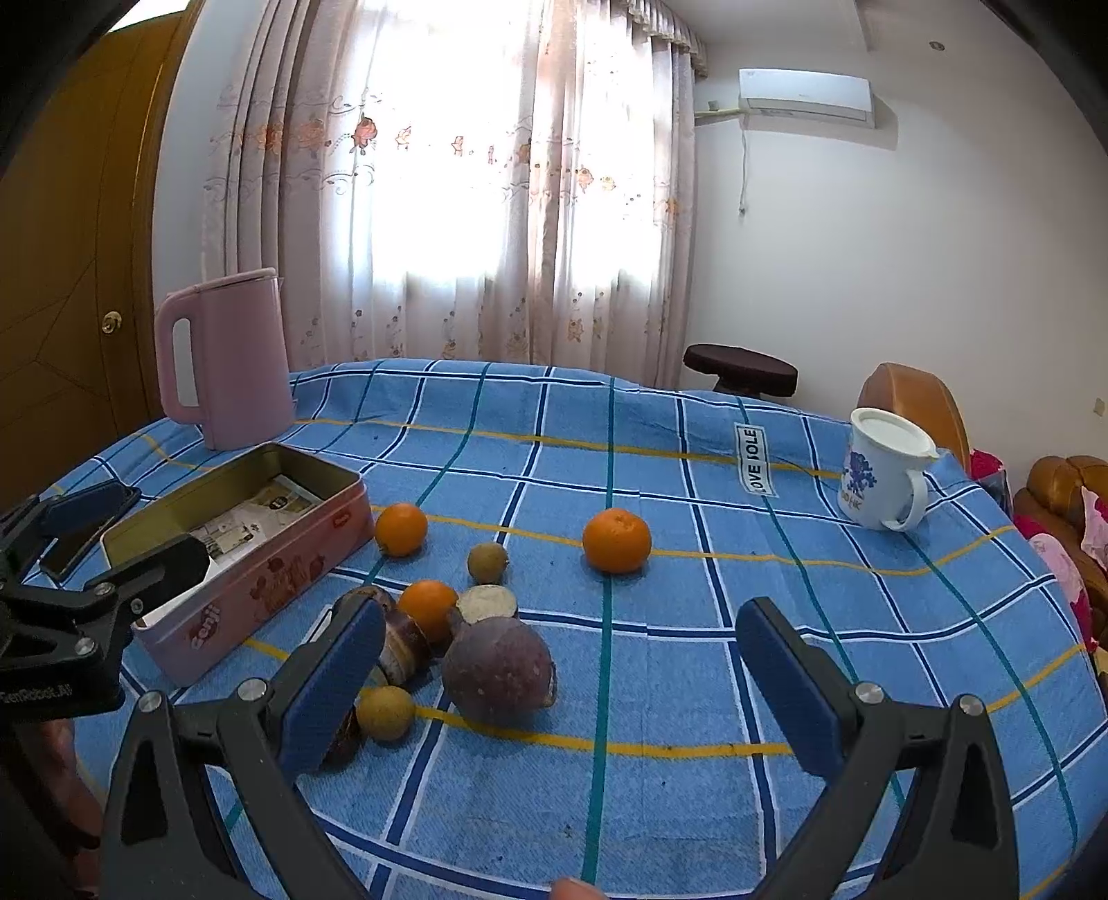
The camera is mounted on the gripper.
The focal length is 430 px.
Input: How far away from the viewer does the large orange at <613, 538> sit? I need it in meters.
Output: Roughly 0.274 m from the viewpoint.
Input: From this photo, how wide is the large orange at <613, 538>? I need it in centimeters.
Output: 4.6 cm
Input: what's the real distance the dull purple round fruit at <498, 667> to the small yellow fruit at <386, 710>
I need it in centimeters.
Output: That's roughly 5.8 cm.
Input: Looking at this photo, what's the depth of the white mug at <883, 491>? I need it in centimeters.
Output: Around 31.6 cm.
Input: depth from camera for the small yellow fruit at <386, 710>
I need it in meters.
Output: Approximately 0.157 m.
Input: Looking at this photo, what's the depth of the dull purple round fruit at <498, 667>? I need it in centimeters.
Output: The camera is 16.0 cm from the dull purple round fruit at <498, 667>.
